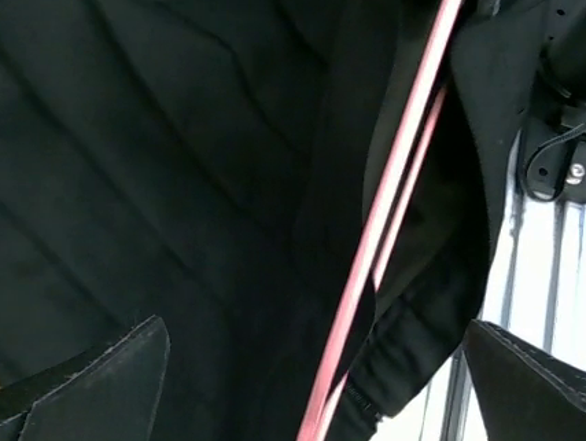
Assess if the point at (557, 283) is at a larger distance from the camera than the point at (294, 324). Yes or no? Yes.
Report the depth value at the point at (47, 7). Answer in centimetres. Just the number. 28.0
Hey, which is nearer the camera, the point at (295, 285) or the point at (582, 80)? point at (295, 285)
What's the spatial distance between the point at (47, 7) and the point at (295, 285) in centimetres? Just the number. 18.6
